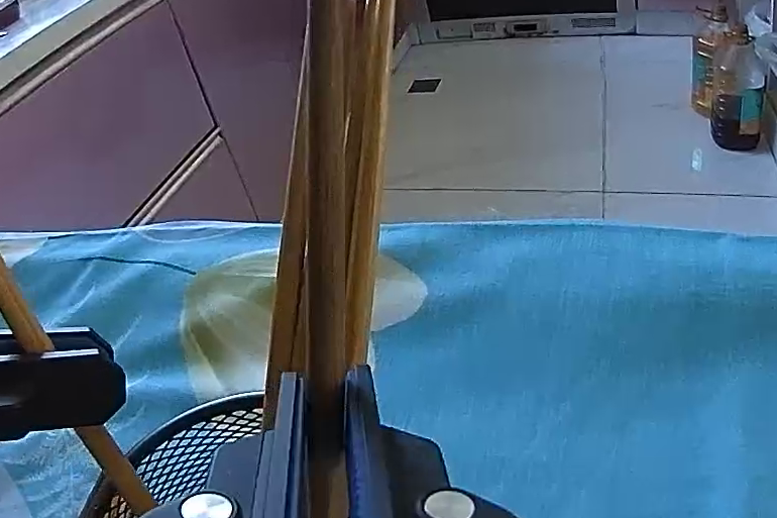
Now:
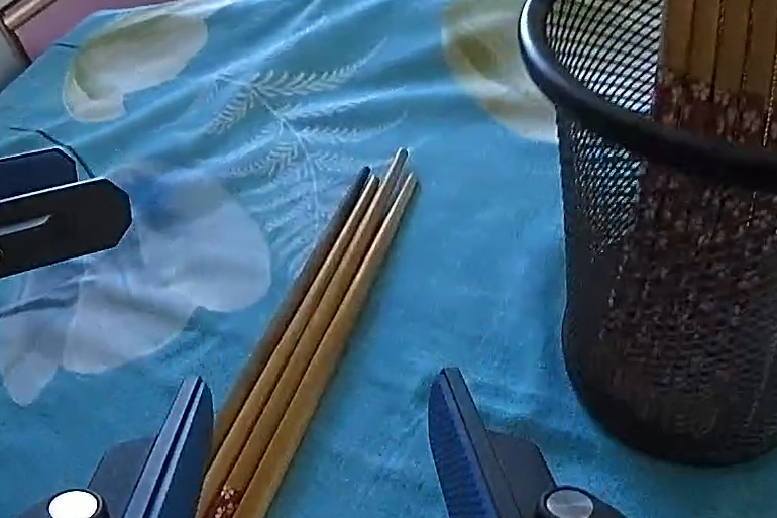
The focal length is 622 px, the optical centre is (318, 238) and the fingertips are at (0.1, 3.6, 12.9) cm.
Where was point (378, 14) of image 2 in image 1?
[137, 287]
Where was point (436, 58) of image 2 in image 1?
[175, 343]
